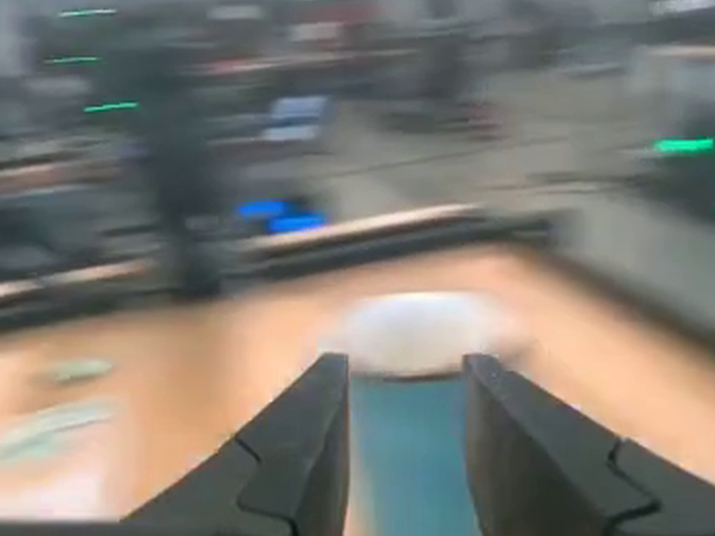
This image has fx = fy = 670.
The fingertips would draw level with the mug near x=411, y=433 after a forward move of 16 centimeters.
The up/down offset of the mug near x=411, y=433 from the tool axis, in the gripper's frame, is 11 centimeters down.
